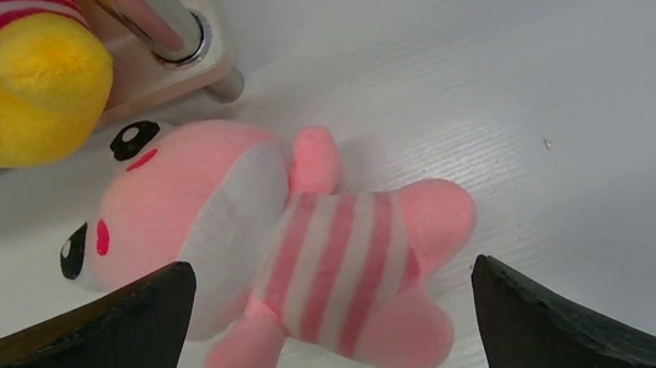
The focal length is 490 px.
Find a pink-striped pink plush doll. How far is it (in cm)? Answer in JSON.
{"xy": [312, 264], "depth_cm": 21.5}
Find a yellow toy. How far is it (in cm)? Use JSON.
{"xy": [31, 68], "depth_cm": 15.8}
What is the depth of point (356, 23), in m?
0.296
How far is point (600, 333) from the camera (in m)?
0.087
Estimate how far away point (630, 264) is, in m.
0.269
